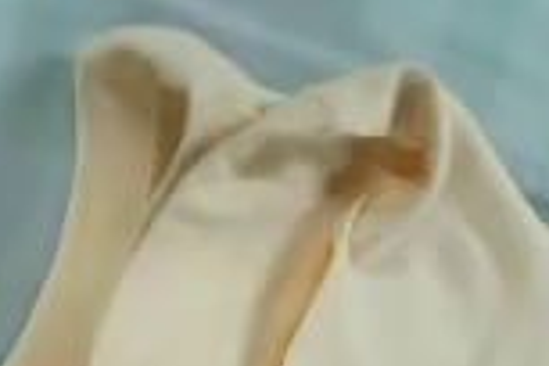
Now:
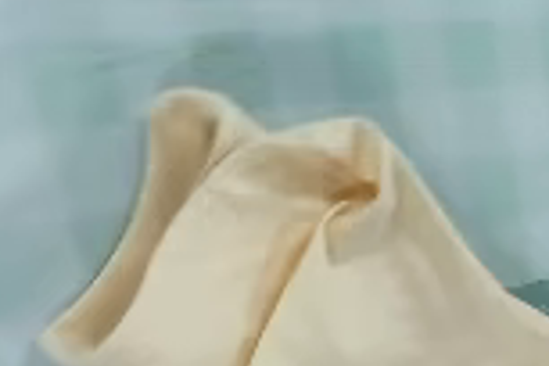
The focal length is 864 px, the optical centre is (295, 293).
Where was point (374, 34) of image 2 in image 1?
out of view
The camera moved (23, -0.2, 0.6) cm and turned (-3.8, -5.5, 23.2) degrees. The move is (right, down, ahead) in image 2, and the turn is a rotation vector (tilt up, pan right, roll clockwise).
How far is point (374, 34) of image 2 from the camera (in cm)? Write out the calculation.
Same point in image 1: out of view, so can't triangulate
Estimated depth ~ 45.7 cm
